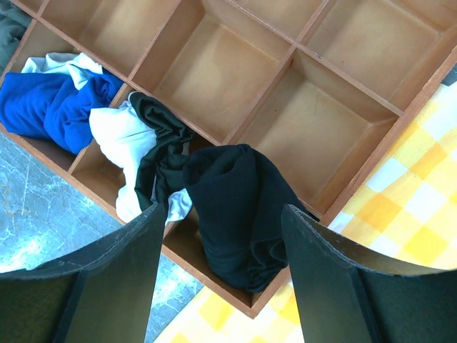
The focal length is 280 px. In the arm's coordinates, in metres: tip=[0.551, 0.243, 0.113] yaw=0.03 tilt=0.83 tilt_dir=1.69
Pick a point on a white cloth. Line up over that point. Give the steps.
White cloth: at (72, 64)
Where the gripper would land: (228, 203)
Error right in the picture ≈ -0.114 m
Error up in the picture ≈ 0.097 m
Picture right, in the arm's axes = (cos(yaw), sin(yaw)) = (cos(0.03), sin(0.03)) = (1.000, 0.030)
Picture up, in the arm's axes = (-sin(yaw), cos(yaw)) = (-0.030, 1.000)
Move = error right × picture right + error up × picture up = -0.114 × (1.000, 0.030) + 0.097 × (-0.030, 1.000) = (-0.117, 0.094) m
New position = tip + move = (0.551, 0.243) + (-0.117, 0.094) = (0.434, 0.337) m
Distance to move = √((-0.117)² + 0.094²) = 0.150 m
Lined up to begin with (within 0.02 m)? 0.150 ≥ 0.02, so no
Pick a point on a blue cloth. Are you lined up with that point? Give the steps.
Blue cloth: at (41, 105)
Where the gripper would land: (228, 203)
Error right in the picture ≈ -0.140 m
Error up in the picture ≈ 0.069 m
Picture right, in the arm's axes = (cos(yaw), sin(yaw)) = (cos(0.03), sin(0.03)) = (1.000, 0.030)
Picture up, in the arm's axes = (-sin(yaw), cos(yaw)) = (-0.030, 1.000)
Move = error right × picture right + error up × picture up = -0.140 × (1.000, 0.030) + 0.069 × (-0.030, 1.000) = (-0.142, 0.065) m
New position = tip + move = (0.551, 0.243) + (-0.142, 0.065) = (0.409, 0.308) m
Distance to move = √((-0.142)² + 0.065²) = 0.156 m
Lined up (within 0.02 m)? 0.156 ≥ 0.02, so no
